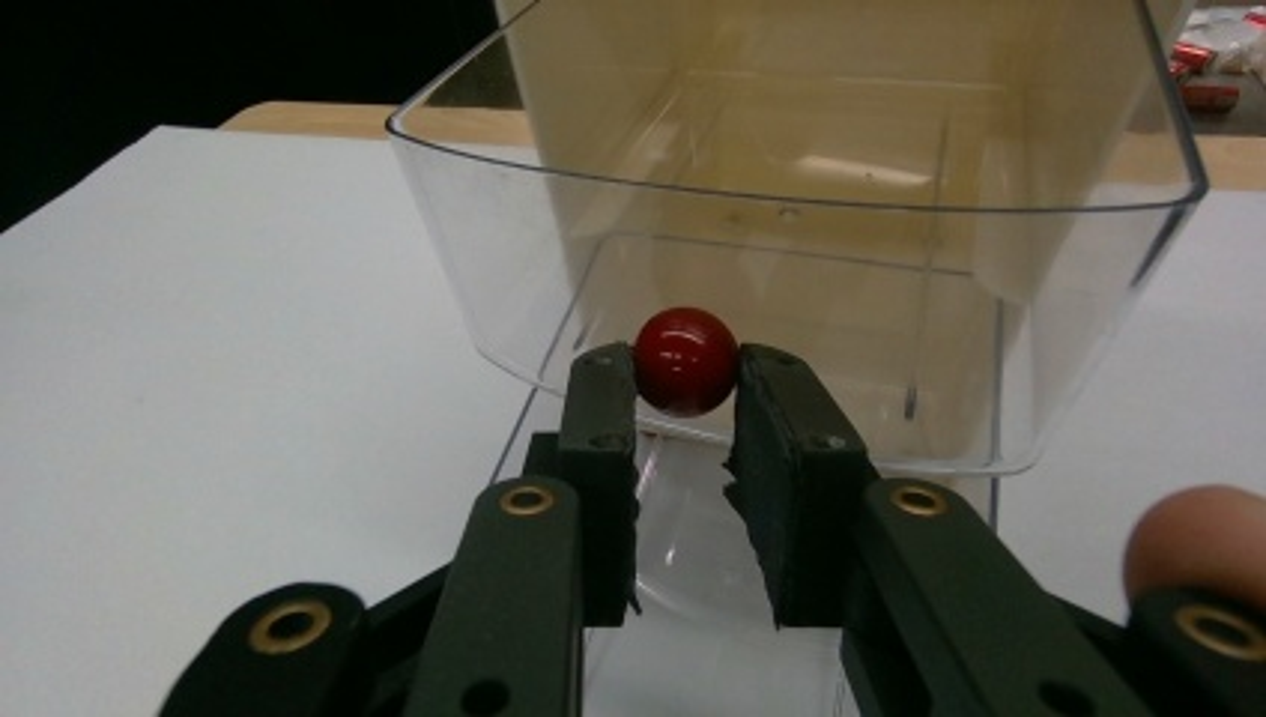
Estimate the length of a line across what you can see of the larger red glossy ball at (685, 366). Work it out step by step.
Real size ~ 1.9 cm
Opposite edges: (685, 309), (685, 416)
Apparent size = 416 - 309 = 107 px
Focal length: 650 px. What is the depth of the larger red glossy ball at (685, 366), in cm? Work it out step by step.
Distance = focal length * real size / apparent size = 650 * 1.9 / 107 = 11.5 cm
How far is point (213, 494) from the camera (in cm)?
27.4
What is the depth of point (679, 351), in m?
0.11
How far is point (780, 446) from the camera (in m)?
0.08
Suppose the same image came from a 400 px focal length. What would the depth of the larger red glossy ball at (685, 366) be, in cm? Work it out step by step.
Distance = focal length * real size / apparent size = 400 * 1.9 / 107 = 7.1 cm
